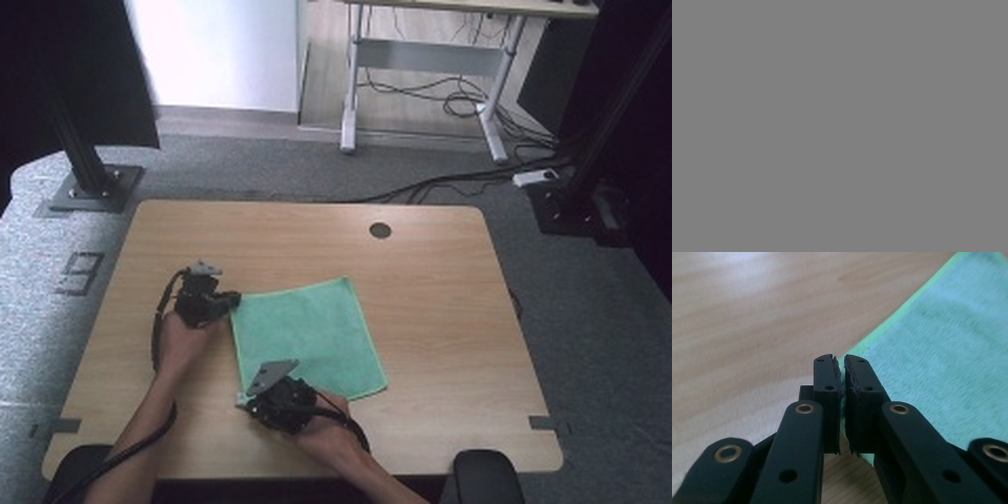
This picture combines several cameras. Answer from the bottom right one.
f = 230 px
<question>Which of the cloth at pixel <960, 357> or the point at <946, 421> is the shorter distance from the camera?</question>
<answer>the point at <946, 421></answer>
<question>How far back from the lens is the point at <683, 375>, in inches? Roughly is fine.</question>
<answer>5 in</answer>
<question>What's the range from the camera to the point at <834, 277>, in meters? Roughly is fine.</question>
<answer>0.18 m</answer>
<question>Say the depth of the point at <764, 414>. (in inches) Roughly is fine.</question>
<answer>5 in</answer>
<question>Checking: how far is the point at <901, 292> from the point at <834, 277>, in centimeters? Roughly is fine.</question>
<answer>5 cm</answer>
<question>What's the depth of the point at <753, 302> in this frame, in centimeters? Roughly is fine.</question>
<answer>15 cm</answer>
